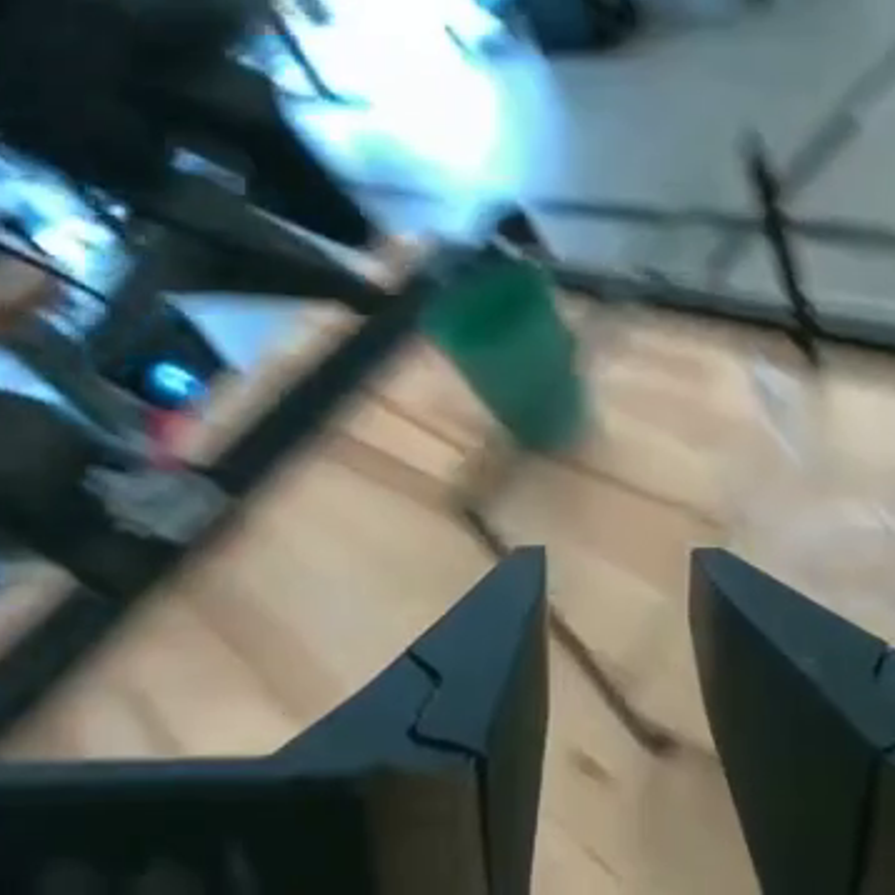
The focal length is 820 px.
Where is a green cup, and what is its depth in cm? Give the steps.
Position in the image: (496, 323)
Edges: (458, 268), (583, 424)
Apparent size = sqrt((583 - 458)**2 + (424 - 268)**2) = 200 px
True size ~ 12.4 cm
Distance from the camera = focal length * true size / apparent size = 820 * 12.4 / 200 = 50.8 cm
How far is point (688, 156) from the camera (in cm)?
255.5
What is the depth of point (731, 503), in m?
0.44
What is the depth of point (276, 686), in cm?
48.5
